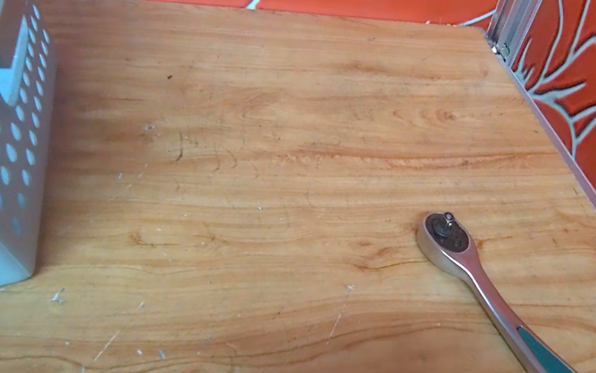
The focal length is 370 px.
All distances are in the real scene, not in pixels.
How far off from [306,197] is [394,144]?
8.5 centimetres

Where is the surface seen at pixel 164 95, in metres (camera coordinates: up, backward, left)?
(0.060, -0.302, 0.094)

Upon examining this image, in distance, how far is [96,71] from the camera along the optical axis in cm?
31.6

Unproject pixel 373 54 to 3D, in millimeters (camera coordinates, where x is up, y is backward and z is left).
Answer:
(117, -361, -75)

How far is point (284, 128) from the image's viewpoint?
283mm

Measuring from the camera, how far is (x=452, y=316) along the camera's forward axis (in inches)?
7.28

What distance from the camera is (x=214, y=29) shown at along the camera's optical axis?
37.4 cm

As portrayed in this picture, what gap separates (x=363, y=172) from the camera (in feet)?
0.838

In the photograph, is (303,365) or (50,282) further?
(50,282)

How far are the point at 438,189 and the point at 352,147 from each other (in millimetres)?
68

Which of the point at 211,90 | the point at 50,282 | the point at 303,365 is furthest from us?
the point at 211,90

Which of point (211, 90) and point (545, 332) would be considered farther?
point (211, 90)

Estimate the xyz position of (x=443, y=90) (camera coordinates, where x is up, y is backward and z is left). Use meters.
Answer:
(0.081, -0.330, -0.134)

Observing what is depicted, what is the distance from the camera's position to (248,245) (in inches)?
8.48

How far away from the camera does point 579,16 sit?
329 mm

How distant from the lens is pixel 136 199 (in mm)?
236

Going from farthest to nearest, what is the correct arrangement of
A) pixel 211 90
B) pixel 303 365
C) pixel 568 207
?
pixel 211 90 > pixel 568 207 > pixel 303 365

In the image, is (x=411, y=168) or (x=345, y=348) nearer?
(x=345, y=348)

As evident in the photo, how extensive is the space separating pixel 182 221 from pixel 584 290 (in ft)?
0.794

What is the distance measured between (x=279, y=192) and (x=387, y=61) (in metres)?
0.187

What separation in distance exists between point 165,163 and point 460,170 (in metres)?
0.200

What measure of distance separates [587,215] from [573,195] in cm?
1.8

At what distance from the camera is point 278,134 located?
10.94 inches
